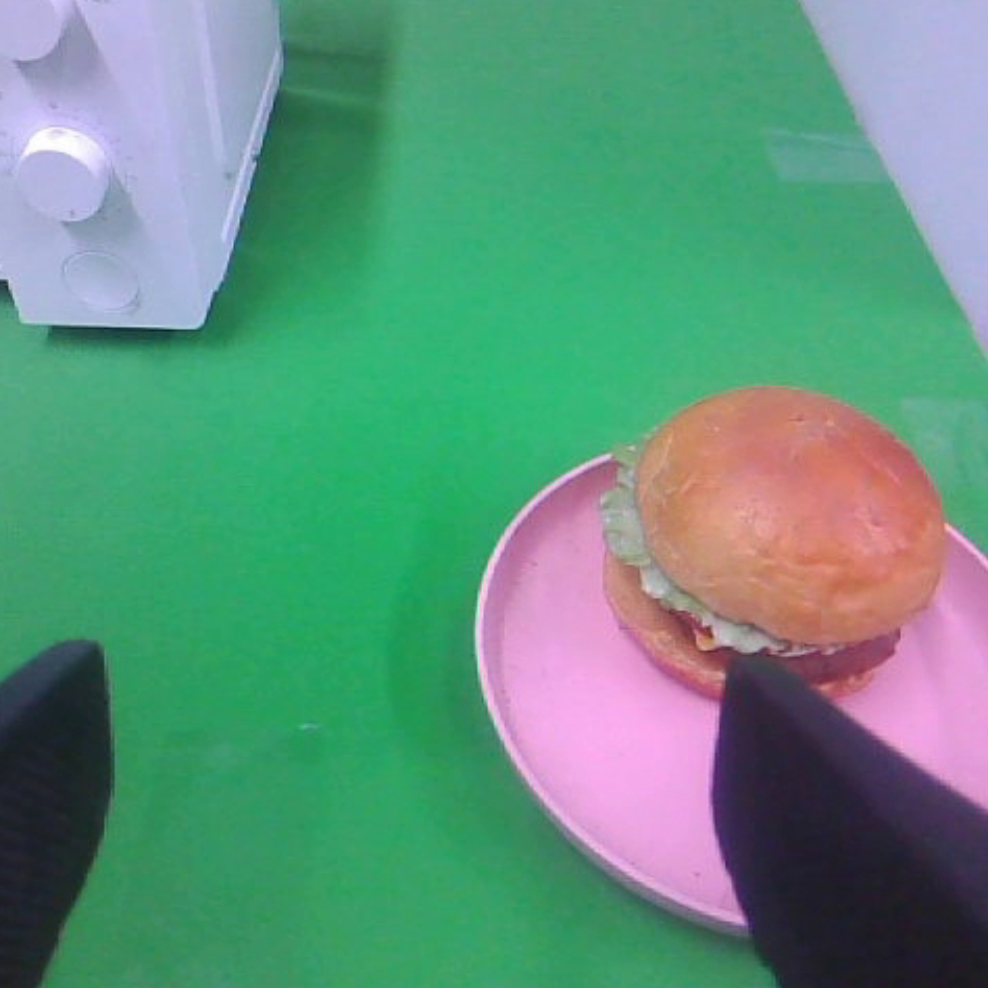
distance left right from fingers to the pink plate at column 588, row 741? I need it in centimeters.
right 6.4 cm
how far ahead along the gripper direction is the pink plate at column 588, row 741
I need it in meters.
approx. 0.209 m
